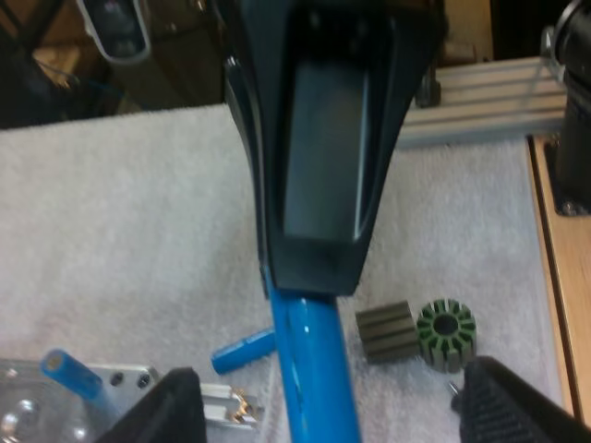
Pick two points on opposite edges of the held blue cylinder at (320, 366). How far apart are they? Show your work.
True span ≈ 1.7 cm
Endpoints: (282, 372), (347, 362)
Span in pixels = √((347 - 282)² + (372 - 362)²) = 66 px
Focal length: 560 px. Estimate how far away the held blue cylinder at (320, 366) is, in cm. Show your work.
Distance from the camera = focal length × true span / span in pixels = 560 × 1.7 / 66 = 14.4 cm
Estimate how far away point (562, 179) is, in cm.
46.4
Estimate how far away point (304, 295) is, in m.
0.150
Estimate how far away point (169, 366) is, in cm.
46.9
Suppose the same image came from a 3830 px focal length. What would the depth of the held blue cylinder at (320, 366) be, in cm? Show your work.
Distance from the camera = focal length × true span / span in pixels = 3830 × 1.7 / 66 = 98.7 cm
